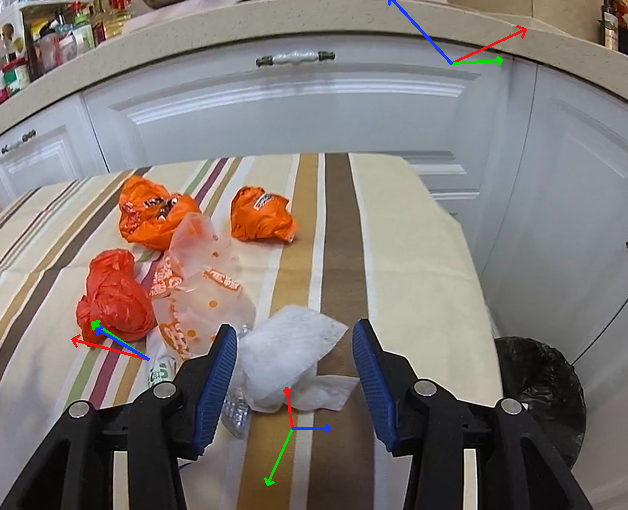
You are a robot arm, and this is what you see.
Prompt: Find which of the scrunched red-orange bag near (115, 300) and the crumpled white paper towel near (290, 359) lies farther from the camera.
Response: scrunched red-orange bag

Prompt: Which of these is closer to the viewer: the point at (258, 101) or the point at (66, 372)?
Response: point at (66, 372)

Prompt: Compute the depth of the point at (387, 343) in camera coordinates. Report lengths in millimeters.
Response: 167

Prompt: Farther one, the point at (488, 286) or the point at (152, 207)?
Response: point at (488, 286)

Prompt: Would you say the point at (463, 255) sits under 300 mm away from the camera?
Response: Yep

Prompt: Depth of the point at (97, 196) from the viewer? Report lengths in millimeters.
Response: 349

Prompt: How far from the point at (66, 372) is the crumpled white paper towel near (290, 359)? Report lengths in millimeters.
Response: 170

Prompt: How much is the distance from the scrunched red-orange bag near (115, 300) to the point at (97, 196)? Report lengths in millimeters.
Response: 301

